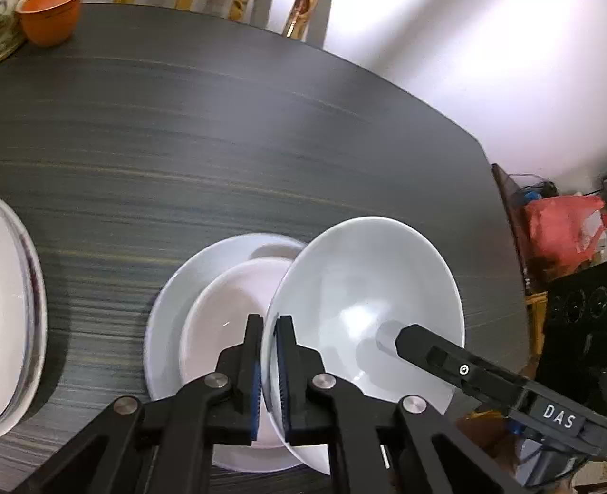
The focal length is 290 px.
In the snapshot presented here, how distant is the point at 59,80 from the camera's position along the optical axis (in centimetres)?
18.6

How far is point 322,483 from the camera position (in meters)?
0.199

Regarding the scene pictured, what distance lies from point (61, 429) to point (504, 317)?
660 millimetres

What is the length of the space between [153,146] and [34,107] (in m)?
0.146

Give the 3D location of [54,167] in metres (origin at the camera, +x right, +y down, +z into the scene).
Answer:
(-0.206, -0.068, 0.172)

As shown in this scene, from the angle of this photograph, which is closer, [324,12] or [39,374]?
[39,374]

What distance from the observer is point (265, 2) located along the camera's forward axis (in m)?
0.444

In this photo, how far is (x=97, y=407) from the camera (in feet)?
0.469

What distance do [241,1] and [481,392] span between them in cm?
60.7

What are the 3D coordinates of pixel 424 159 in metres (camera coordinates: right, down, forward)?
(0.209, -0.145, 0.450)

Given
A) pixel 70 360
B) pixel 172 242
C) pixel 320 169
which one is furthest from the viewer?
pixel 320 169

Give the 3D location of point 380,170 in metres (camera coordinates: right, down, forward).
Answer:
(0.105, -0.101, 0.372)

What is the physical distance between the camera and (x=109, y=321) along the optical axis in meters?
0.169

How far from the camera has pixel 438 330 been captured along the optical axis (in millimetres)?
142

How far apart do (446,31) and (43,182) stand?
78.8 cm

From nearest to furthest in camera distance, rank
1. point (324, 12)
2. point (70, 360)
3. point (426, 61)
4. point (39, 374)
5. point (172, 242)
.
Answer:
1. point (39, 374)
2. point (70, 360)
3. point (172, 242)
4. point (324, 12)
5. point (426, 61)

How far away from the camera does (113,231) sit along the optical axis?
188mm

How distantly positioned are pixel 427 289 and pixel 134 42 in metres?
0.394

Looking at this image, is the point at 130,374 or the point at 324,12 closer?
the point at 130,374

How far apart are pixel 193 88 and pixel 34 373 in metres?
0.301

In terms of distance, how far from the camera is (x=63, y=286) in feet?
0.513

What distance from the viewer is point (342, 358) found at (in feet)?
0.461

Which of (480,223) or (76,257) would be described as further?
(480,223)
